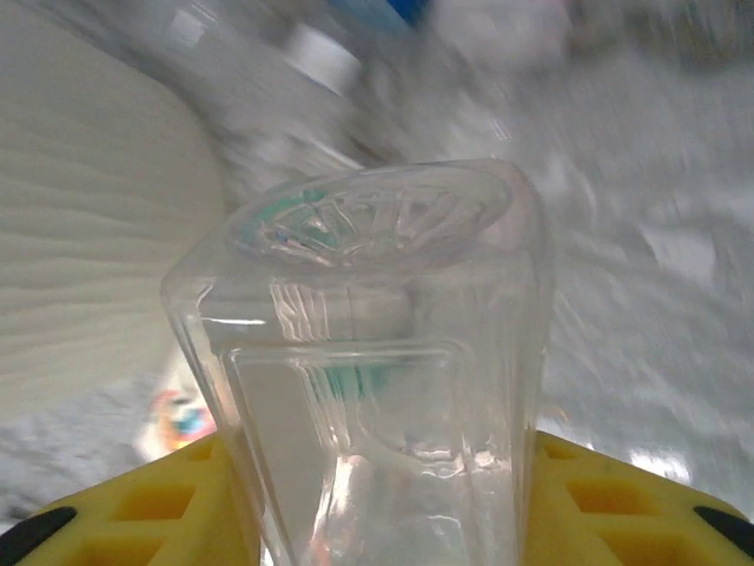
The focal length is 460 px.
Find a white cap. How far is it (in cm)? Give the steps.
Position in the image: (315, 53)
Endpoints: (310, 78), (333, 40)
Span in the image = sqrt((333 - 310)**2 + (78 - 40)**2) = 44 px
Physical span ~ 2.1 cm
Distance from the camera = focal length * physical span / span in the image = 460 * 2.1 / 44 = 22.0 cm
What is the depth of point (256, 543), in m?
0.065
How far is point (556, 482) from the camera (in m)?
0.069
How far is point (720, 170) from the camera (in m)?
0.209
